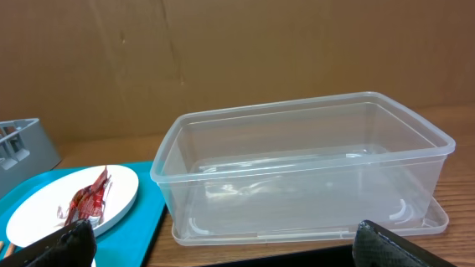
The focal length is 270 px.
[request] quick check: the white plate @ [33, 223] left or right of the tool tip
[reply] left
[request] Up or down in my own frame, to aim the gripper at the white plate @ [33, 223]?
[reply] down
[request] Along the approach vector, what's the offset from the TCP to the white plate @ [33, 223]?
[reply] 225 mm
